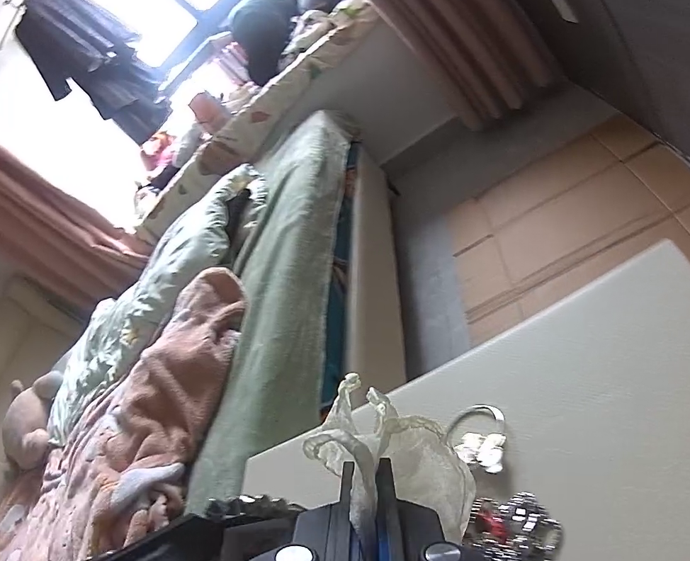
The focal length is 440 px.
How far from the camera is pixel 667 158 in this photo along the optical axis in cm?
84.3

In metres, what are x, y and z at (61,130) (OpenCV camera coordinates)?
(-1.624, -0.950, 2.044)

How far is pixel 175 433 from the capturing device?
53.2cm

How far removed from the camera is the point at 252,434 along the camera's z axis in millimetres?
474

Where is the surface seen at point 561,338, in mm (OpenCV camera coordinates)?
(144, 35, 264)

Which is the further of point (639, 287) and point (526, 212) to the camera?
point (526, 212)

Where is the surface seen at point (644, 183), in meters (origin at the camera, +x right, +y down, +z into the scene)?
(0.709, -0.271, 0.857)

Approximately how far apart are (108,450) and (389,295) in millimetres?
686

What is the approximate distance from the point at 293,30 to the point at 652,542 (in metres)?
2.12

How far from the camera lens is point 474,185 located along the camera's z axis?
4.513ft

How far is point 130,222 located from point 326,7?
142.0cm

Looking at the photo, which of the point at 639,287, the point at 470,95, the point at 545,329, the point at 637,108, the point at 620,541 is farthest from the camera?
the point at 470,95

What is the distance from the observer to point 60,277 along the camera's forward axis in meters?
2.04

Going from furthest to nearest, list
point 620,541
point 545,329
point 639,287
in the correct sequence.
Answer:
point 545,329
point 639,287
point 620,541

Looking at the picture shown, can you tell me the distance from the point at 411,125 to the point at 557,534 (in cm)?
167.5

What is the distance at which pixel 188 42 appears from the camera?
2289 millimetres

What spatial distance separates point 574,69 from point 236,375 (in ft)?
4.79

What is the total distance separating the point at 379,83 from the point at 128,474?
5.030 ft

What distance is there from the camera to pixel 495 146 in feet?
4.73

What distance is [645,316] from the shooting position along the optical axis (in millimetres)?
224

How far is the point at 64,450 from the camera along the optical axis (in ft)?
3.56

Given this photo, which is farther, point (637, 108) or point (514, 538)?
point (637, 108)

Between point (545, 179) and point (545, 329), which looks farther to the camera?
point (545, 179)
